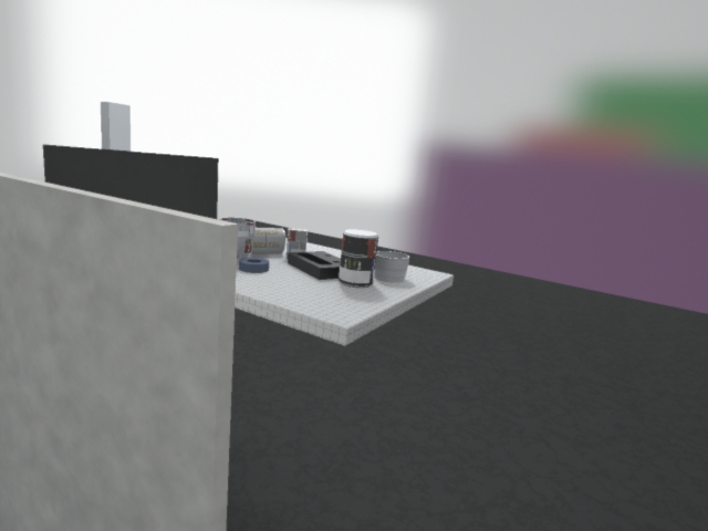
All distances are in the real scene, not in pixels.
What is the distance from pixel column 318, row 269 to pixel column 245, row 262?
156mm.
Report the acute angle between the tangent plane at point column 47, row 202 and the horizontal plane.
90°.
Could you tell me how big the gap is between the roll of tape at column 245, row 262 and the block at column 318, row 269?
65mm.
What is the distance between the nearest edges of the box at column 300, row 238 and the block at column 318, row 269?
18mm.
